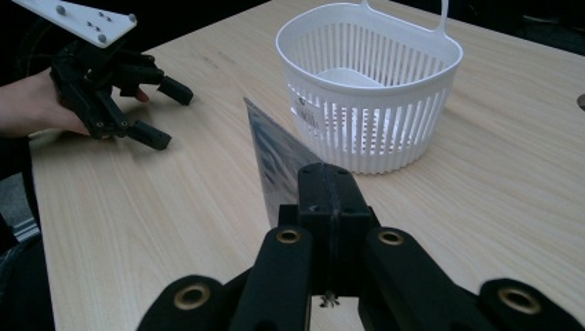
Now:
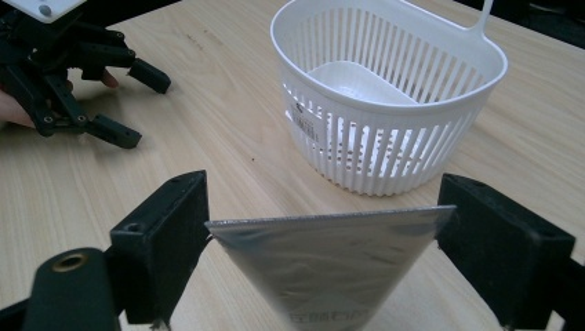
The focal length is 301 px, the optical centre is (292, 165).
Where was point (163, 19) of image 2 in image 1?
[183, 46]
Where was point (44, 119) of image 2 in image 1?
[97, 124]
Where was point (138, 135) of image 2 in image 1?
[169, 137]
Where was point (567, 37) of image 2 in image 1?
[564, 45]
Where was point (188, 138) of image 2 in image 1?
[209, 139]
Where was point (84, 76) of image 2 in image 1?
[122, 93]
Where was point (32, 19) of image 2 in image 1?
[91, 46]
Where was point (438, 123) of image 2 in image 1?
[411, 102]
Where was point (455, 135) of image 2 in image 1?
[429, 114]
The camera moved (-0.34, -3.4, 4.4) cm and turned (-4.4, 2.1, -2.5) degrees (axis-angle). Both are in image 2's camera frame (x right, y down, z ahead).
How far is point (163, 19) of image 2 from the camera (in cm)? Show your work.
Same point in image 1: (183, 46)
Lens distortion: small
With the camera's turn undone = (183, 46) rotated by (4.4, -2.1, 2.5) degrees = (172, 11)
Disparity in x = 172 - 163 = 9 px, too small to triangulate
Depth by eye ~ 44.5 cm
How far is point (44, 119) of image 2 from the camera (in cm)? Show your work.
Same point in image 1: (97, 124)
Lens distortion: small
With the camera's turn undone = (97, 124) rotated by (4.4, -2.1, 2.5) degrees = (80, 90)
Disparity in x = 80 - 44 = 36 px
Pixels from centre = 80 - 292 = -212 px
Depth = (focal length * move right - pixels from centre * move ahead) / disparity = (301 * (-0.34) - (-212) * 4.4) / 36 = (-102.34 - (-932.8)) / 36 = 830.46 / 36 = 23.1 cm
